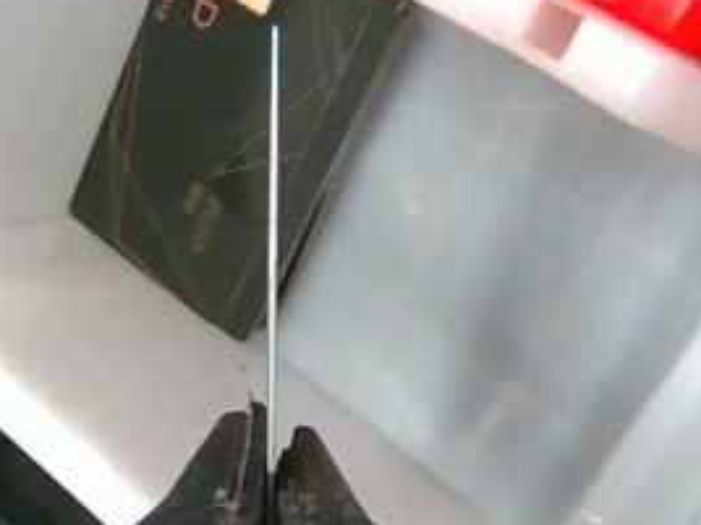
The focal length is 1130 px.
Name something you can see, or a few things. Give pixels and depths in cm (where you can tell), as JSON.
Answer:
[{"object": "white bin", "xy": [51, 366], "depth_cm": 23.3}, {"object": "black credit card", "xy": [215, 116], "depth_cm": 26.5}, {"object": "thin credit card", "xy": [275, 236]}]

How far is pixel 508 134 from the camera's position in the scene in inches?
9.50

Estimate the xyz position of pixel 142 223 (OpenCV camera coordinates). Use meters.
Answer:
(-0.051, -0.010, 0.277)

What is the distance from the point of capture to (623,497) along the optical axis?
195mm

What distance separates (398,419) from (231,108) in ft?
0.267

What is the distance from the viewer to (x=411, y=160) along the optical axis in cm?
25.2

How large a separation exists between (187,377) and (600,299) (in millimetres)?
92

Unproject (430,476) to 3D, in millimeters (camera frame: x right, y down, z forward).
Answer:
(18, 48, 255)

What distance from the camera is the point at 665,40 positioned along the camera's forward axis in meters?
0.150

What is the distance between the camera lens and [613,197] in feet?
0.761

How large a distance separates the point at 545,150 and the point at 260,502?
0.447 feet

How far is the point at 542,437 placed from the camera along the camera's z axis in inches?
9.62

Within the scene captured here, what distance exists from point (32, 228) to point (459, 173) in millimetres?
106

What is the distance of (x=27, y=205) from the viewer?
274 mm

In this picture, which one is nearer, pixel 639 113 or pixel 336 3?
pixel 639 113

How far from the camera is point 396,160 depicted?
10.01 inches

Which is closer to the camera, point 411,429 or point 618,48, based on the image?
point 618,48

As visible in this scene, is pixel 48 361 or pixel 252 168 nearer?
pixel 48 361
